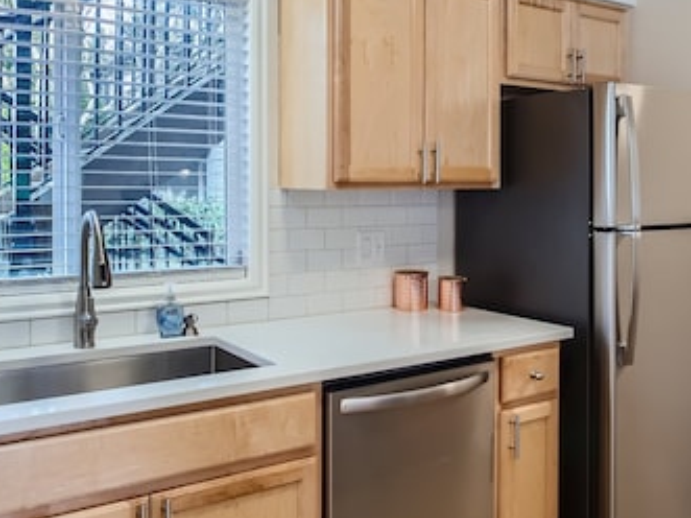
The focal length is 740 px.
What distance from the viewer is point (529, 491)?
257 centimetres

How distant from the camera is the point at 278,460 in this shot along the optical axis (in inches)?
79.1

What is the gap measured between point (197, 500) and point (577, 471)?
1.42m

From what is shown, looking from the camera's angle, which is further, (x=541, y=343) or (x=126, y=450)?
(x=541, y=343)

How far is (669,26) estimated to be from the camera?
308 centimetres

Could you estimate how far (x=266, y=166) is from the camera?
2622mm

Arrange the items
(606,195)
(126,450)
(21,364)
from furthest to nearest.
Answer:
(606,195) → (21,364) → (126,450)

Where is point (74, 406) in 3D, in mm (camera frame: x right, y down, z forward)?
(-610, 325, 1697)

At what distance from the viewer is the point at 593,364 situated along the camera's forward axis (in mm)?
2588

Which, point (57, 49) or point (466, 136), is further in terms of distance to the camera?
point (466, 136)

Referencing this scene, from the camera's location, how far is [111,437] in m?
1.74

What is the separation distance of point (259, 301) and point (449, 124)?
93 cm

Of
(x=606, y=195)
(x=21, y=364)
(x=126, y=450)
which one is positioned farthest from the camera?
(x=606, y=195)

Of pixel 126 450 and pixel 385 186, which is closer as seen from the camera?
pixel 126 450

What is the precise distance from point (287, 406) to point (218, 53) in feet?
4.20

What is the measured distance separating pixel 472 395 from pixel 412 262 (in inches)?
32.5

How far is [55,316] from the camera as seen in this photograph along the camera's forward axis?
7.41ft

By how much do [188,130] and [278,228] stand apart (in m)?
0.48

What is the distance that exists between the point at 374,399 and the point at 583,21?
190 cm

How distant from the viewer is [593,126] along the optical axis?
250 centimetres

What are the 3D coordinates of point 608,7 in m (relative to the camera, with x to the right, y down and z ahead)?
(1.15, -1.10, 3.14)

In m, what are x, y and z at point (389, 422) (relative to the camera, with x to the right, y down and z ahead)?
(0.12, 0.46, 2.17)

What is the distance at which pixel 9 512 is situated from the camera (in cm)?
164
